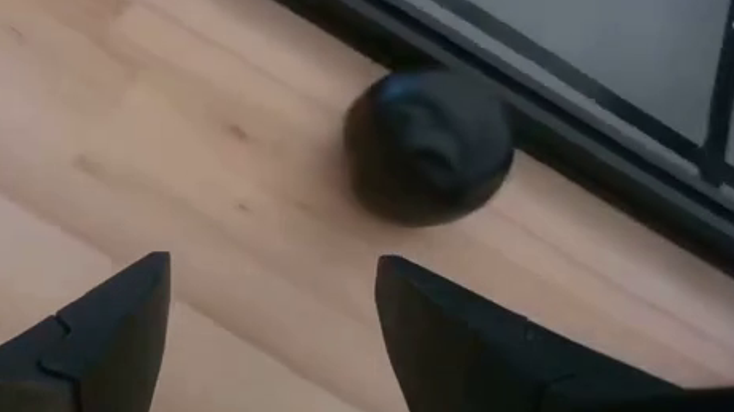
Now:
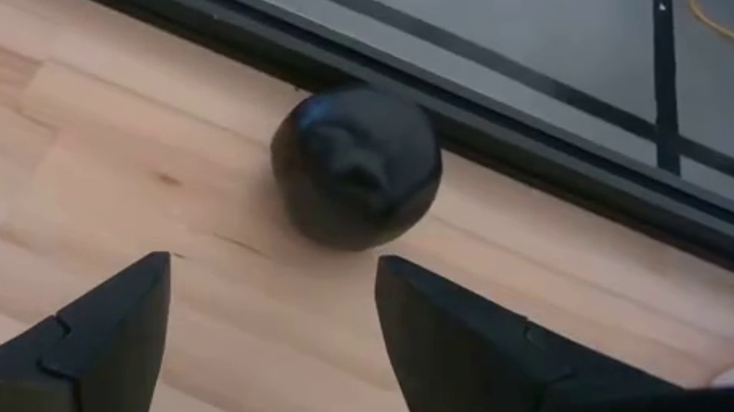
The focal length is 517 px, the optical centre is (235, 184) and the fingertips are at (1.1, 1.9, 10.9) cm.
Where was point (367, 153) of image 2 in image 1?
[443, 135]
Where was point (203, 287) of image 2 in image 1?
[256, 237]
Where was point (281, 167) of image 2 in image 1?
[352, 137]
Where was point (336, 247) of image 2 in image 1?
[393, 221]
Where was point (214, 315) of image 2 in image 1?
[265, 266]
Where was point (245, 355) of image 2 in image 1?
[290, 307]
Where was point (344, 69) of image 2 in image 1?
[425, 50]
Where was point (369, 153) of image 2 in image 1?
[446, 136]
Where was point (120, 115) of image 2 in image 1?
[198, 64]
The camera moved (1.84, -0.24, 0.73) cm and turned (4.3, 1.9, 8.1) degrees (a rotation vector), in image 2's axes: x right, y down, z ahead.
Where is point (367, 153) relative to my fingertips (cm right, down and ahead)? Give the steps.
In image 1: (443, 135)
Lens distortion: small
With the camera's turn undone = (443, 135) rotated by (-4.3, -1.9, -8.1) degrees = (416, 147)
Disparity in x = 416 - 367 = 49 px
Pixels from centre = 416 - 235 = 181 px
Depth = (focal length * move right - pixels from centre * move ahead) / disparity = (517 * 1.84 - 181 * 0.73) / 49 = (951.28 - 132.13) / 49 = 819.15 / 49 = 16.7 cm
Right of the camera = (x - centre x) * depth / focal length = (367 - 235) * 16.7 / 517 = 4.3 cm
Down from the camera = (y - centre y) * depth / focal length = (153 - 184) * 16.7 / 517 = -1.0 cm
Offset = (right, down, depth) - fingertips = (4.3, -1.0, 16.7) - (1.1, 1.9, 10.9) = (3.2, -2.9, 5.8) cm
Between the fingers? no
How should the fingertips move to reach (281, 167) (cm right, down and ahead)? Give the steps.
In image 1: (352, 137)
Lens distortion: small
With the camera's turn undone = (352, 137) rotated by (-4.3, -1.9, -8.1) degrees = (329, 161)
Disparity in x = 329 - 281 = 48 px
Pixels from centre = 329 - 235 = 94 px
Depth = (focal length * move right - pixels from centre * move ahead) / disparity = (517 * 1.84 - 94 * 0.73) / 48 = (951.28 - 68.62) / 48 = 882.66 / 48 = 18.4 cm
Right of the camera = (x - centre x) * depth / focal length = (281 - 235) * 18.4 / 517 = 1.6 cm
Down from the camera = (y - centre y) * depth / focal length = (167 - 184) * 18.4 / 517 = -0.6 cm
Offset = (right, down, depth) - fingertips = (1.6, -0.6, 18.4) - (1.1, 1.9, 10.9) = (0.5, -2.5, 7.5) cm
Between the fingers? no
